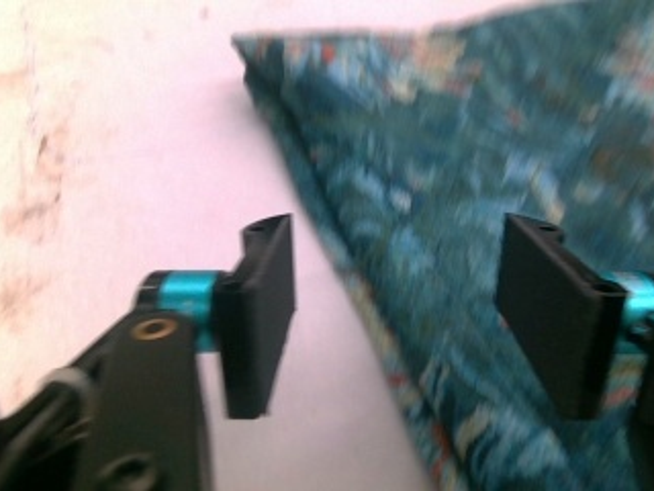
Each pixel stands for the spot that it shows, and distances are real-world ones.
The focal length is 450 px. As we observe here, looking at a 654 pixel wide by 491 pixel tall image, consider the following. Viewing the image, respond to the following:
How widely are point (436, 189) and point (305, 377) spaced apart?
0.083 m

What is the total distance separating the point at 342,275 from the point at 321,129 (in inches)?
2.37

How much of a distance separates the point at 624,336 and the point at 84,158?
19.1 centimetres

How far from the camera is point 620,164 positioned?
0.172m

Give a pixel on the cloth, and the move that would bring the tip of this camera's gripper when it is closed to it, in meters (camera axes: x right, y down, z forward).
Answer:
(558, 152), offset (0.079, -0.041, 0.067)

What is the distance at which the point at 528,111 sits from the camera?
196mm

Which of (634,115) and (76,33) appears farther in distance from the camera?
(76,33)

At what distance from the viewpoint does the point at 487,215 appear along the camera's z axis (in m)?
0.154

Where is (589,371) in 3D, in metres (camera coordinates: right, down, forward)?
(0.045, 0.022, 0.072)

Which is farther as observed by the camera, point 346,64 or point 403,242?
point 346,64

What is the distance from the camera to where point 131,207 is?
0.544 ft

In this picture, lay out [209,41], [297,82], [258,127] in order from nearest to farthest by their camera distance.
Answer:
[297,82]
[258,127]
[209,41]

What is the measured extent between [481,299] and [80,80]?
20.7cm

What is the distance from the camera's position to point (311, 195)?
16.6 cm

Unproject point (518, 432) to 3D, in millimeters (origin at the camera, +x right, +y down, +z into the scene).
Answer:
(46, 45, 102)

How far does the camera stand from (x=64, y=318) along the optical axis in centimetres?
13.7

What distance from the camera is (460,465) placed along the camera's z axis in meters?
0.104

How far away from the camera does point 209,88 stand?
21.5 cm
